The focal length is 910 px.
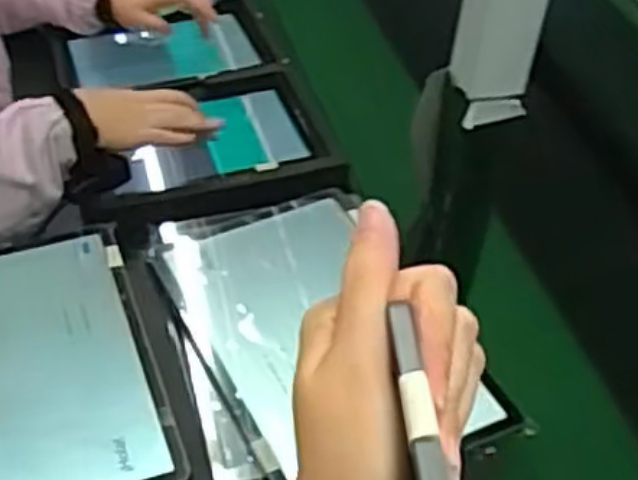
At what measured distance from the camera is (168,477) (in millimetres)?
559

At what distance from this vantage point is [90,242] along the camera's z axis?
71.8 cm

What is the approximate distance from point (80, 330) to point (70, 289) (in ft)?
0.153

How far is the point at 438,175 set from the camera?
0.721 m

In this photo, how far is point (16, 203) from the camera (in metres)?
0.865

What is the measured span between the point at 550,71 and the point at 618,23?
3.56 inches

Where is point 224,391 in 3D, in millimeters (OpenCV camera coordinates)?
(-64, 102, 608)

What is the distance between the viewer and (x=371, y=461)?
0.280 m

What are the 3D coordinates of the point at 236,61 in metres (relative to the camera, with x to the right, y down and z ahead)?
(-0.118, -0.251, 1.285)

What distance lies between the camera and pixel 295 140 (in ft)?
3.876

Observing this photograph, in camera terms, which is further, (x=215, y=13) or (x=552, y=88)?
(x=215, y=13)

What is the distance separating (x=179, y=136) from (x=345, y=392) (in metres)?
0.647

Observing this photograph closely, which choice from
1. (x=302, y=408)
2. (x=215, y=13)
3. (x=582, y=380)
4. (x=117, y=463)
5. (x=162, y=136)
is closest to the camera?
(x=302, y=408)

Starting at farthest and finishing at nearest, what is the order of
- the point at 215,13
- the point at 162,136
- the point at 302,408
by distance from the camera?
the point at 215,13 → the point at 162,136 → the point at 302,408

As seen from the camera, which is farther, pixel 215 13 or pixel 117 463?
pixel 215 13

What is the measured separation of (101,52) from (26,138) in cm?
44.5

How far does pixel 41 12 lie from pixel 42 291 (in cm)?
71.7

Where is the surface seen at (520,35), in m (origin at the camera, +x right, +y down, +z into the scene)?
(0.135, -0.138, 0.636)

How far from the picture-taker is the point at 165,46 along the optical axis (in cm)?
126.9

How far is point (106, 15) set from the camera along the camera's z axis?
1259 millimetres

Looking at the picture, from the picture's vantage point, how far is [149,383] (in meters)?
0.612

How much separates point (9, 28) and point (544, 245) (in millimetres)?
794

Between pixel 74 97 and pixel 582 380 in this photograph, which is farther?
pixel 74 97
